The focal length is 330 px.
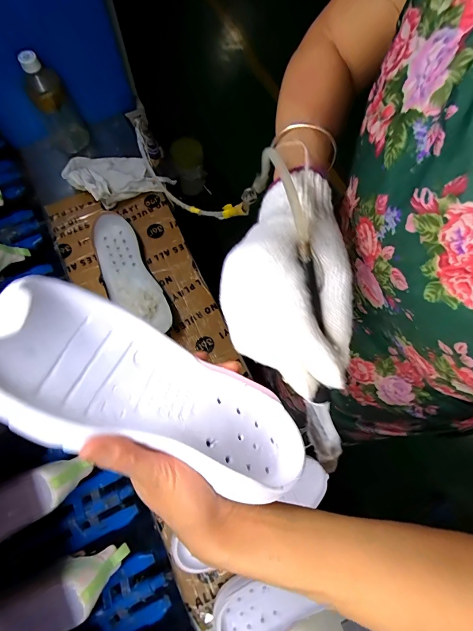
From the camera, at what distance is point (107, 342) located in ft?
0.77

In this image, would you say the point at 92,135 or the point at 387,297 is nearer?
the point at 387,297

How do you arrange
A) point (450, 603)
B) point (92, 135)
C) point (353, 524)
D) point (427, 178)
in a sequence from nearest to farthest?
point (427, 178) < point (450, 603) < point (353, 524) < point (92, 135)

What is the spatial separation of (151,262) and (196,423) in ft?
1.54

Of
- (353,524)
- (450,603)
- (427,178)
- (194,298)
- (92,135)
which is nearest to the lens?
(427,178)

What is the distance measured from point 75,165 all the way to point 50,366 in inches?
23.70

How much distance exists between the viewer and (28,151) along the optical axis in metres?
0.73

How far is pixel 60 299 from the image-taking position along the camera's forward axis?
0.688 feet

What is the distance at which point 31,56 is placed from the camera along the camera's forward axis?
1.808 feet

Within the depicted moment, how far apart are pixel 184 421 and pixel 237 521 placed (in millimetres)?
80

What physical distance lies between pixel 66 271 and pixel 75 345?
470 mm

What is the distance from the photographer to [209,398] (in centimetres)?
25.6

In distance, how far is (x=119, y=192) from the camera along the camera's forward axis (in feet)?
2.16

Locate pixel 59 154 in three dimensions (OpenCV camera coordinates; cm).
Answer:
(-36.8, -33.4, 68.6)

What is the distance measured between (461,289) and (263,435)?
7.01 inches

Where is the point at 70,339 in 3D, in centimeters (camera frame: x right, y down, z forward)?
(-10.9, 1.5, 21.6)

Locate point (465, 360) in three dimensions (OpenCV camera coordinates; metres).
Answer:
(0.136, 0.027, 0.197)

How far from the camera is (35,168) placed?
29.71 inches

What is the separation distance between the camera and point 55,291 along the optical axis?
0.21 meters

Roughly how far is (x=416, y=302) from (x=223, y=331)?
0.42m

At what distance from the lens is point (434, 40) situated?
0.17 m

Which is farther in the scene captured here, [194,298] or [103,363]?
[194,298]

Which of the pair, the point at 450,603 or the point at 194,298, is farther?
the point at 194,298
